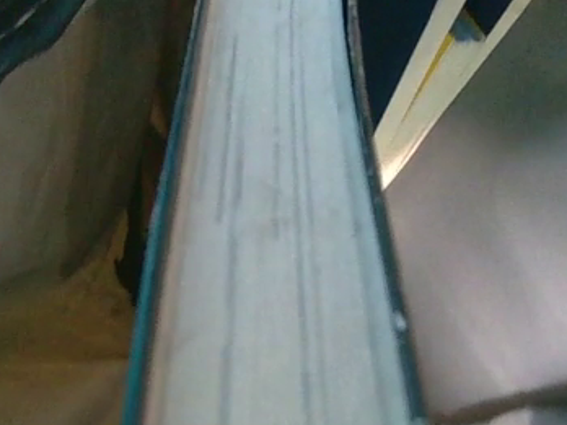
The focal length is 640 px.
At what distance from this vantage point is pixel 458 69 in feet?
0.76

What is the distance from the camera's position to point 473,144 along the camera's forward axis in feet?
0.78

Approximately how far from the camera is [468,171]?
0.787 feet

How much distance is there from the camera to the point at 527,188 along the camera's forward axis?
217mm

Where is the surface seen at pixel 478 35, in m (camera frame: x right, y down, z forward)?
(0.066, -0.060, 0.222)

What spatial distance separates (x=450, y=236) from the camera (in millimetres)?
250

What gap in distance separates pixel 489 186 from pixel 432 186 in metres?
0.03

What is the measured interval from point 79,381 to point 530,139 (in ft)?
0.59

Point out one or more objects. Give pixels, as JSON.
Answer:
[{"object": "book", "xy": [268, 271]}]

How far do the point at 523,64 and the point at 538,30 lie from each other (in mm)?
11

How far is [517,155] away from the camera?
0.22 m

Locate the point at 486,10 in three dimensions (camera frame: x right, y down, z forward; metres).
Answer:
(0.068, -0.067, 0.221)

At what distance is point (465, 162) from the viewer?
24.1cm

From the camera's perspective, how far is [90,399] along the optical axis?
0.23m
